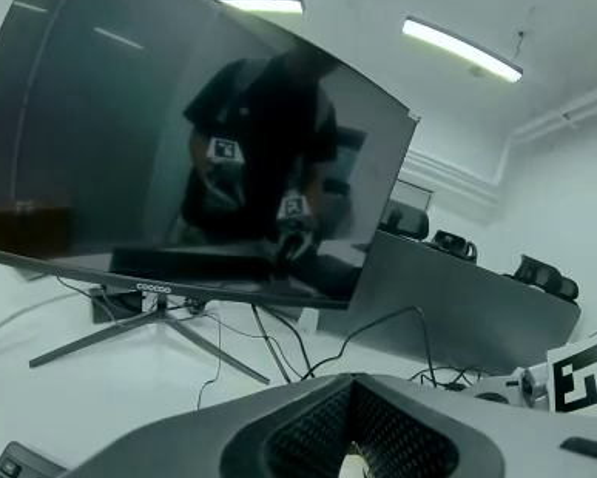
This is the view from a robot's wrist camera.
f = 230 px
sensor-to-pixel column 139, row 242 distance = 0.3 m
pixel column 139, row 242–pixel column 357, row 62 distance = 3.8 m
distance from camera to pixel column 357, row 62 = 2.9 m
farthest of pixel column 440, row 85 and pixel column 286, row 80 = pixel column 440, row 85
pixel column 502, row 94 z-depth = 2.1 m
